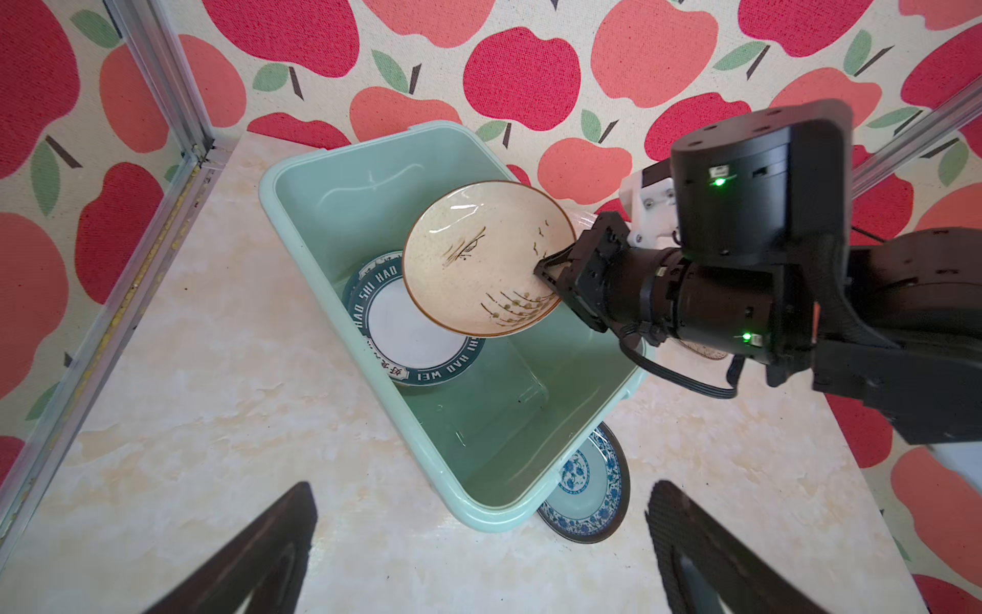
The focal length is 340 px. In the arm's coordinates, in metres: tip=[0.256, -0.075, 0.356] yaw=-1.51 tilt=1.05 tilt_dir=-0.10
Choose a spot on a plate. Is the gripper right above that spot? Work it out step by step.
Plate: pixel (482, 237)
Spot straight below the gripper: (399, 524)
Gap right in the image: about 0.050 m
Gap up in the image: about 0.247 m
Image right, in the arm's axes = (cos(yaw), sin(yaw)) = (cos(-1.51), sin(-1.51)) = (0.061, -0.998)
Image up, in the arm's axes = (-sin(yaw), cos(yaw)) = (0.998, 0.061)
Move = gap right * image right + gap up * image up = 0.050 * (0.061, -0.998) + 0.247 * (0.998, 0.061) = (0.250, -0.035) m
Target = tip + move = (0.256, -0.075) + (0.250, -0.035) = (0.506, -0.110) m
Distance to move = sqrt(0.250^2 + (-0.035)^2) = 0.252 m
Lined up (within 0.02 m)? 0.252 >= 0.02, so no
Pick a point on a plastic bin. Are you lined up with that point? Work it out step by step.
Plastic bin: pixel (492, 429)
Spot straight below the gripper: (399, 524)
Gap right in the image: about 0.110 m
Gap up in the image: about 0.100 m
Image right, in the arm's axes = (cos(yaw), sin(yaw)) = (cos(-1.51), sin(-1.51)) = (0.061, -0.998)
Image up, in the arm's axes = (-sin(yaw), cos(yaw)) = (0.998, 0.061)
Move = gap right * image right + gap up * image up = 0.110 * (0.061, -0.998) + 0.100 * (0.998, 0.061) = (0.107, -0.104) m
Target = tip + move = (0.256, -0.075) + (0.107, -0.104) = (0.363, -0.179) m
Distance to move = sqrt(0.107^2 + (-0.104)^2) = 0.149 m
Lined up (within 0.02 m)? 0.149 >= 0.02, so no
